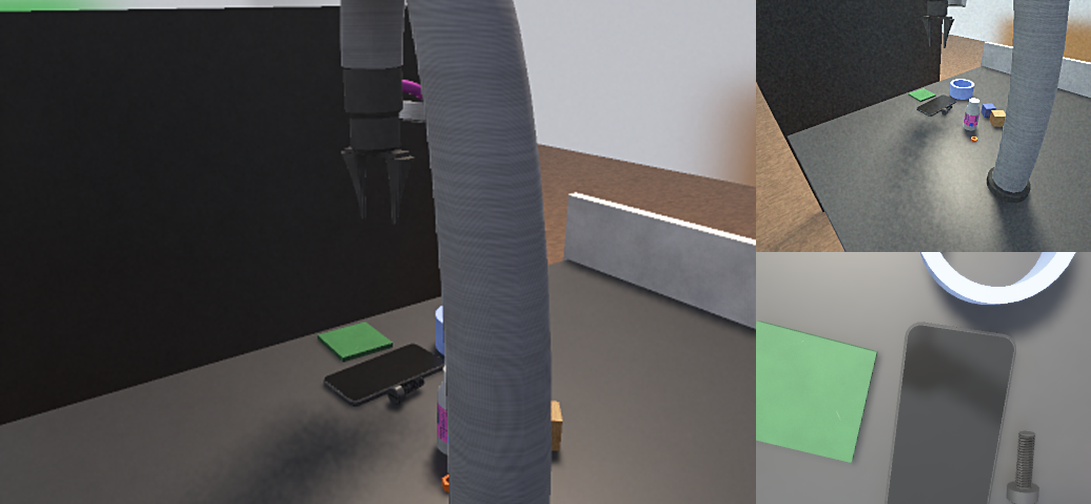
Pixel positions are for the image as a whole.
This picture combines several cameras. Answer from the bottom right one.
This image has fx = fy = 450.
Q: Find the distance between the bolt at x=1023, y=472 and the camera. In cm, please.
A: 30.9 cm
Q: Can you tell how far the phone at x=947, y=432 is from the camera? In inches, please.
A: 12.4 in
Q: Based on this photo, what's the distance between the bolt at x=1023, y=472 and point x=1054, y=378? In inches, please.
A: 2.7 in
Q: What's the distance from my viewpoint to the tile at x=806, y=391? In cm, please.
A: 31.2 cm
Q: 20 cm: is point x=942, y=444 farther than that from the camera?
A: Yes
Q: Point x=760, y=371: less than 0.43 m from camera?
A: Yes
